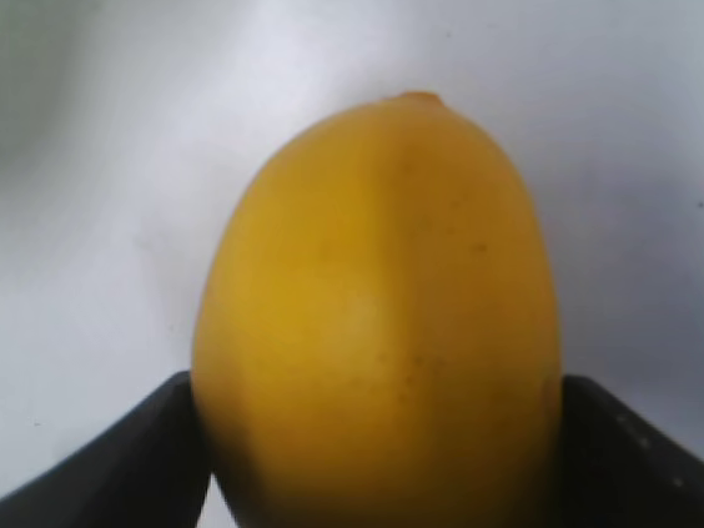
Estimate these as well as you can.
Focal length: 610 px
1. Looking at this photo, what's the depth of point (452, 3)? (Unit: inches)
4.8 inches.
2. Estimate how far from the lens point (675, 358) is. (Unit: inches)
5.4 inches.
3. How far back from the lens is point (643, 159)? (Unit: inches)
5.0 inches.
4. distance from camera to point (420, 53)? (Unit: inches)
5.0 inches.
